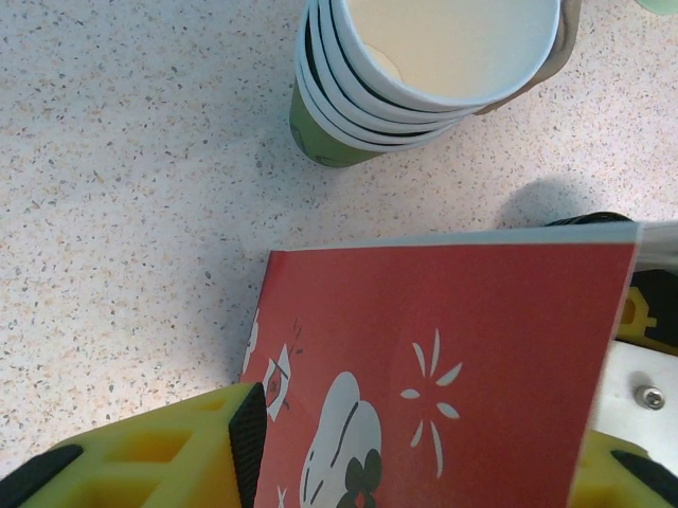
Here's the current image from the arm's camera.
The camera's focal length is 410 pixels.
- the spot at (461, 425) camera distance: 6.3 cm
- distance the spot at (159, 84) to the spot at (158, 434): 26.8 cm
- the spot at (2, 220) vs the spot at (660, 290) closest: The spot at (660, 290)
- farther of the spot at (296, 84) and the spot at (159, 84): The spot at (159, 84)
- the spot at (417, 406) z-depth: 7.4 cm
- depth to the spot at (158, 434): 7.0 cm
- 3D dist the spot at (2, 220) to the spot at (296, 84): 20.0 cm
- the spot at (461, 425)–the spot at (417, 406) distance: 1.2 cm
